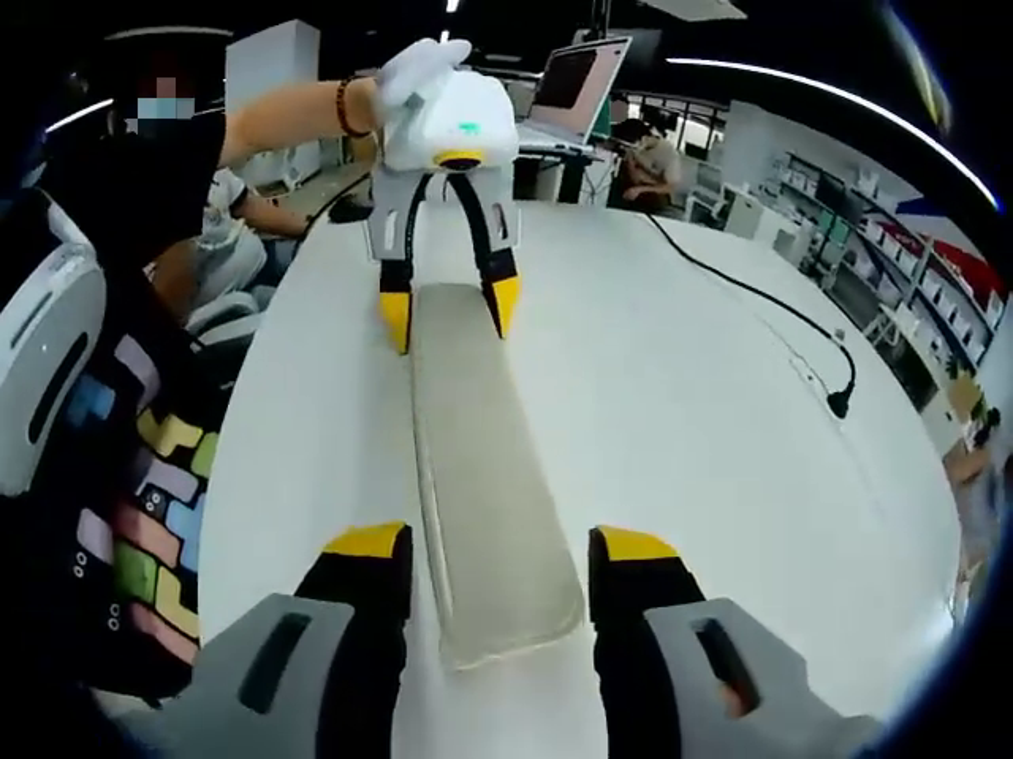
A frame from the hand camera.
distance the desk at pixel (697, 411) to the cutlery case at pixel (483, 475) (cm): 18.6
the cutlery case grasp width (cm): 5.1
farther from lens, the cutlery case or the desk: desk
